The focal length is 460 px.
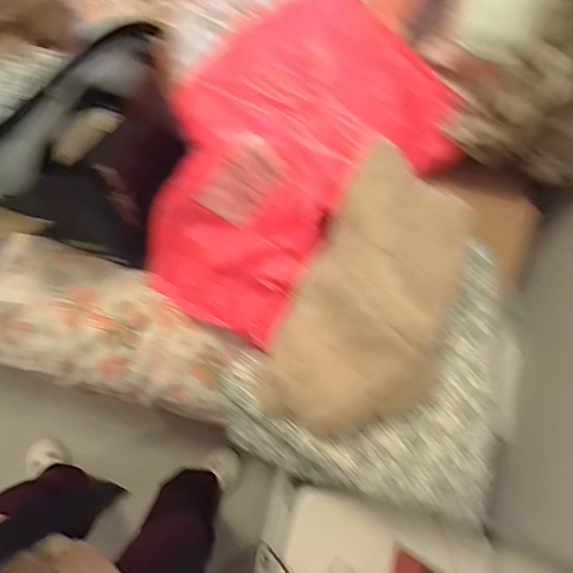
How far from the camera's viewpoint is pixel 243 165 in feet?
2.005

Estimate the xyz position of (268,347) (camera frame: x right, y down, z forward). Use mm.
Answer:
(-26, 84, 620)

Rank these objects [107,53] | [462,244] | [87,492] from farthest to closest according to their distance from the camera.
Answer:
[87,492] > [107,53] > [462,244]

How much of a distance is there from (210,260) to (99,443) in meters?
1.474

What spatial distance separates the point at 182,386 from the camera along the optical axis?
78.6 centimetres

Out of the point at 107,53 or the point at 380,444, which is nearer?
the point at 380,444

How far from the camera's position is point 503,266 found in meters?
0.690

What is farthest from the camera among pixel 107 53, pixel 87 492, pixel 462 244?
pixel 87 492

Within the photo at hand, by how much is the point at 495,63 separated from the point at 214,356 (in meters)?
0.557

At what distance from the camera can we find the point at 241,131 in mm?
600

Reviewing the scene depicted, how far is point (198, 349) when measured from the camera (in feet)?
2.511

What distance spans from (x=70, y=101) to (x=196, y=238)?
0.864 feet

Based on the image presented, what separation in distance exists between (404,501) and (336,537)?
25.2cm

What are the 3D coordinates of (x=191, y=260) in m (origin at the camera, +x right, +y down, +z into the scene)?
(-0.148, -0.040, 0.702)

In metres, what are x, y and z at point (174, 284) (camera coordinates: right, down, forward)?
(-0.183, -0.002, 0.738)

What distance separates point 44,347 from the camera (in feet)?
2.612

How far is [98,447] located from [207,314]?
139.5 cm

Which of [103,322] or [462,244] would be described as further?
[103,322]

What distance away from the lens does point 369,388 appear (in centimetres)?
52.0

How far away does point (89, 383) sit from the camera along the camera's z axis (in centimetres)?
81.4

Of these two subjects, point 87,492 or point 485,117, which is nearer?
point 485,117

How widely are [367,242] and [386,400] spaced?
18.4 cm

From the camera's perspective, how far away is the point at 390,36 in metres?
0.667
